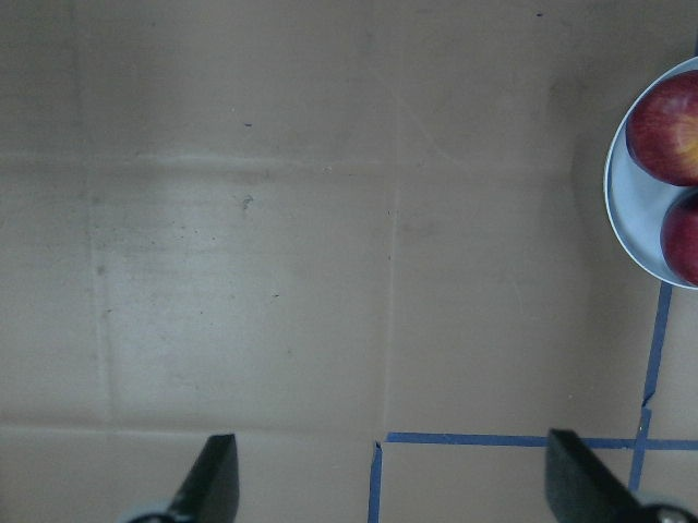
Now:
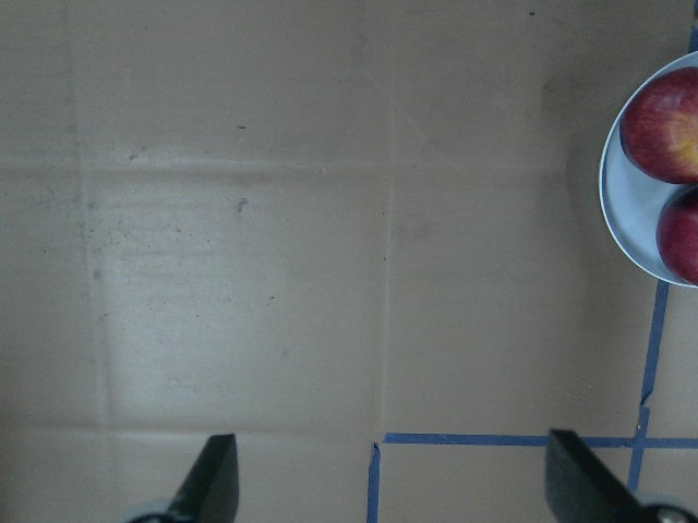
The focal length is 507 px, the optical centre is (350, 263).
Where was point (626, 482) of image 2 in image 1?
[627, 482]
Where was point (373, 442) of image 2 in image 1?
[375, 442]
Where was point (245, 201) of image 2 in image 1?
[251, 198]
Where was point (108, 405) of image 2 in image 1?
[110, 402]
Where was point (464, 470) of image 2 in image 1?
[465, 470]
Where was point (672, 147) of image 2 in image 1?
[678, 149]
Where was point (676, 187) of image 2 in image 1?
[682, 190]
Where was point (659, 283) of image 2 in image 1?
[662, 285]
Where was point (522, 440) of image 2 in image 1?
[524, 441]
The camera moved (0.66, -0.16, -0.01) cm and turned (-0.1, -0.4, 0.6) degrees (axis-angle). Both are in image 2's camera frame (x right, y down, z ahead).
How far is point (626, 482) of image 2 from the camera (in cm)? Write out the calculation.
Same point in image 1: (627, 482)
Lens distortion: small
Without the rotation = (627, 482) rotated by (0.1, 0.4, -0.6) degrees = (634, 479)
Shift in x = 634 - 626 = 8 px, too small to triangulate
Estimated depth ~ 46.1 cm
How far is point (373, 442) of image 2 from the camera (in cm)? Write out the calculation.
Same point in image 1: (375, 442)
Lens distortion: small
Without the rotation = (375, 442) rotated by (0.1, 0.4, -0.6) degrees = (380, 441)
Shift in x = 380 - 373 = 7 px, too small to triangulate
Estimated depth ~ 45.6 cm
